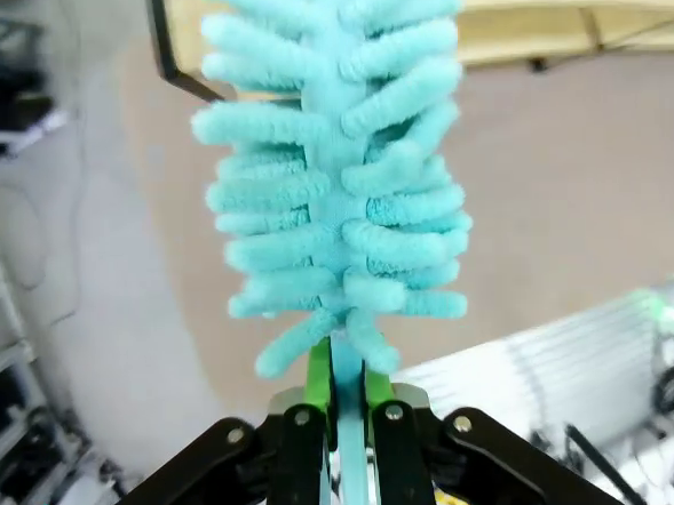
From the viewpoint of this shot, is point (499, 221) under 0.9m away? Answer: Yes
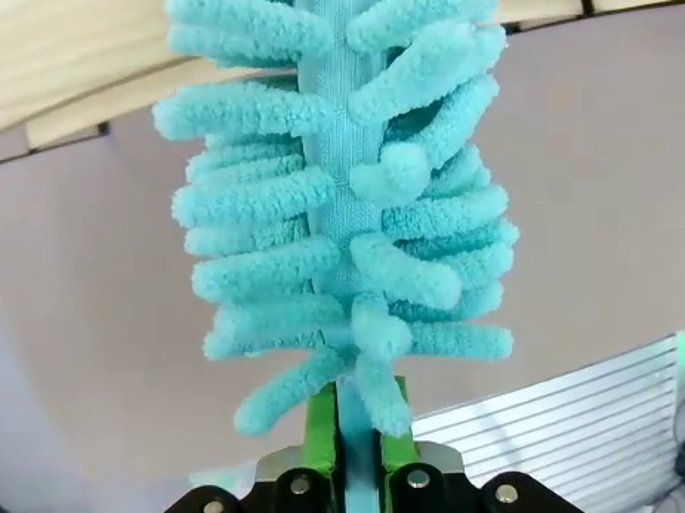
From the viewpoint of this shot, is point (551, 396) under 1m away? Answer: Yes
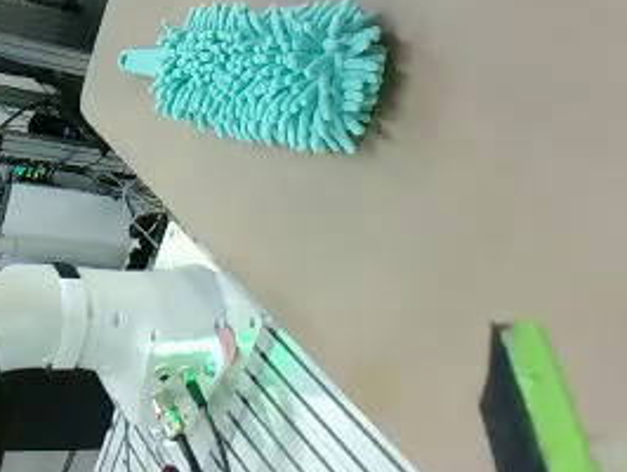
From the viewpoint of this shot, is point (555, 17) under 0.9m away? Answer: Yes
